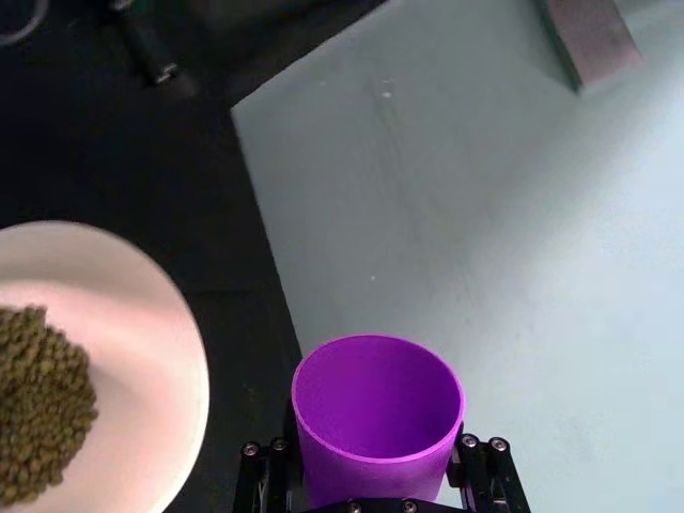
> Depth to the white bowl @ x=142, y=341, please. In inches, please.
9.4 in
